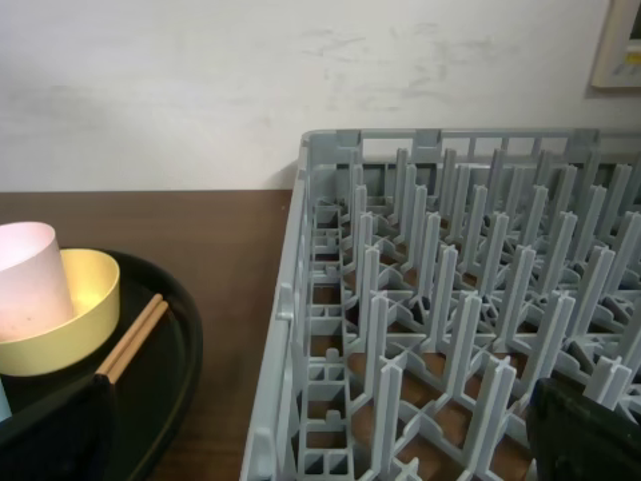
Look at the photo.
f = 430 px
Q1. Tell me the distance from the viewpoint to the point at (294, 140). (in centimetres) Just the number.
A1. 61.0

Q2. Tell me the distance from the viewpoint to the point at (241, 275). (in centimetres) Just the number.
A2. 44.6

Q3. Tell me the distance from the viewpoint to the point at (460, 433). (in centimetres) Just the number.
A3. 27.0

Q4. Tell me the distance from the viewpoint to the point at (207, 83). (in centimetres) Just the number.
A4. 57.0

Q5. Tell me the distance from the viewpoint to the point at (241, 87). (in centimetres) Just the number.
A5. 57.3

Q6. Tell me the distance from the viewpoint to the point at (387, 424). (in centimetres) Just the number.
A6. 22.5

